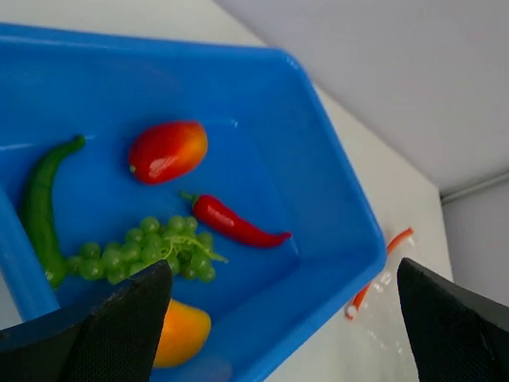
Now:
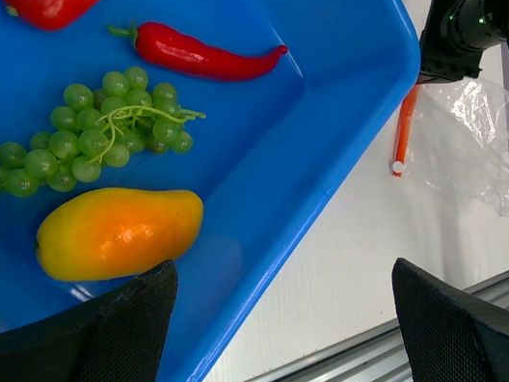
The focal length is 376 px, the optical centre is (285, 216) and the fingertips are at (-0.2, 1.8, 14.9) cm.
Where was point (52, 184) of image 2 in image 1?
[110, 277]
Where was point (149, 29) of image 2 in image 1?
[207, 198]
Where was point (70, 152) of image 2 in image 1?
[133, 258]
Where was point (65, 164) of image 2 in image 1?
[125, 265]
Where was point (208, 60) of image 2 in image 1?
[238, 227]
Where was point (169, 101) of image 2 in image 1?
[207, 244]
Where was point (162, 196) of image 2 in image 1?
[185, 307]
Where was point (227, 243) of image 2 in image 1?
[221, 360]
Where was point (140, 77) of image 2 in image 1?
[192, 224]
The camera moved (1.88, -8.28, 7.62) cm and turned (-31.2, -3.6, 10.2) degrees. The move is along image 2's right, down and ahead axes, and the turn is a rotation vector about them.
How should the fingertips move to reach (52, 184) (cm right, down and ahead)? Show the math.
Match in image 1: (110, 277)
Lens distortion: small
Without the rotation = (110, 277) rotated by (31.2, 3.6, -10.2) degrees = (127, 97)
Shift in y = 97 - 184 = -87 px
Pixels from centre = 97 - 216 = -119 px
Depth = (focal length * move down - pixels from centre * move ahead) / shift = (376 * (-8.28) - (-119) * 7.62) / (-87) = (-3113.28 - (-906.78)) / (-87) = -2206.5 / (-87) = 25.4 cm
Right of the camera = (x - centre x) * depth / focal length = (52 - 285) * 25.4 / 376 = -15.7 cm
Down from the camera = (y - centre y) * depth / focal length = (184 - 216) * 25.4 / 376 = -2.2 cm
Offset = (right, down, depth) - fingertips = (-15.7, -2.2, 25.4) - (-0.2, 1.8, 14.9) = (-15.5, -4.0, 10.5) cm
Would closing now pinch that exact spot? no
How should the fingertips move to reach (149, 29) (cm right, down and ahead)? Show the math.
Match in image 1: (207, 198)
Lens distortion: small
Without the rotation = (207, 198) rotated by (31.2, 3.6, -10.2) degrees = (197, -18)
Shift in x = 197 - 149 = 48 px
Pixels from centre = 197 - 285 = -88 px
Depth = (focal length * move right - pixels from centre * move ahead) / shift = (376 * 1.88 - (-88) * 7.62) / 48 = (706.88 - (-670.56)) / 48 = 1377.44 / 48 = 28.7 cm
Right of the camera = (x - centre x) * depth / focal length = (149 - 285) * 28.7 / 376 = -10.4 cm
Down from the camera = (y - centre y) * depth / focal length = (29 - 216) * 28.7 / 376 = -14.3 cm
Offset = (right, down, depth) - fingertips = (-10.4, -14.3, 28.7) - (-0.2, 1.8, 14.9) = (-10.2, -16.1, 13.8) cm
Would closing now pinch that exact spot? no
